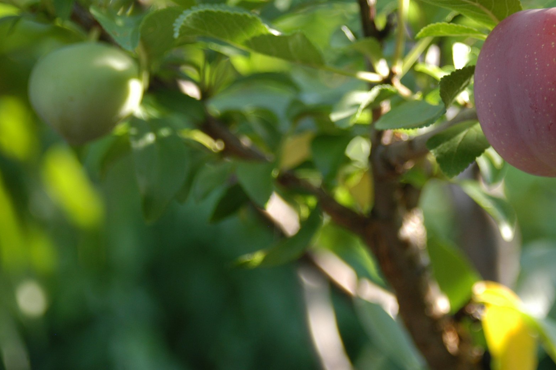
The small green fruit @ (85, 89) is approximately 32 millimeters in width.
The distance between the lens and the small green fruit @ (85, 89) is 322 millimeters.
